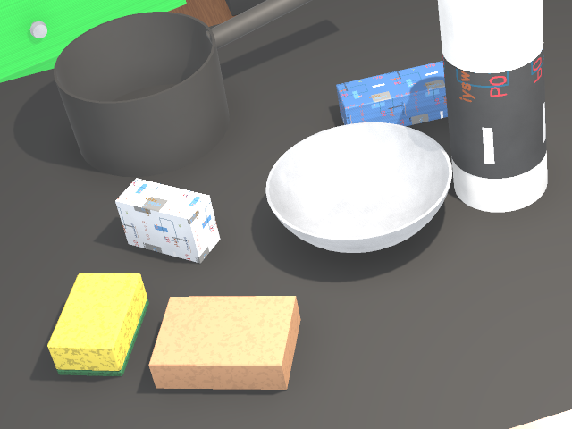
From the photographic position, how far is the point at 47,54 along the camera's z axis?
2099mm

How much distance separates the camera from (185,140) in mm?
1289

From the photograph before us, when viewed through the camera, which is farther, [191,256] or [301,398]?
[191,256]

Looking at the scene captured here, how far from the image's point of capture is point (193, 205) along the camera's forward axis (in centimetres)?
116.4

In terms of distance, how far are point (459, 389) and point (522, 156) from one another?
0.238 meters

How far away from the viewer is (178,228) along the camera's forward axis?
3.826ft

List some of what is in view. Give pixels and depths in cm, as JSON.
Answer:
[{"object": "bowl", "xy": [359, 186], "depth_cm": 122.8}]

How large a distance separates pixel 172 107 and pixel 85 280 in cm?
21.7

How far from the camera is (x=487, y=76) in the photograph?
3.545 feet

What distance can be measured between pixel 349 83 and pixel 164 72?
0.229m

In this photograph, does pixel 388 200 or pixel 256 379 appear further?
pixel 388 200

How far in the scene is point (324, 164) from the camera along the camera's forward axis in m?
1.231

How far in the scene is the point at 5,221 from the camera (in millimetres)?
1281

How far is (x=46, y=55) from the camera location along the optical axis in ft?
6.887

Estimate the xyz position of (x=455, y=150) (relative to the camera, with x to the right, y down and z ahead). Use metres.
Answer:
(0.155, -0.059, 1.163)

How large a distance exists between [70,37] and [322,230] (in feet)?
3.419

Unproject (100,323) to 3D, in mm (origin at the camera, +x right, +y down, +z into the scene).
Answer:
(-159, 93, 1087)

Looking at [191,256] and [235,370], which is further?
[191,256]
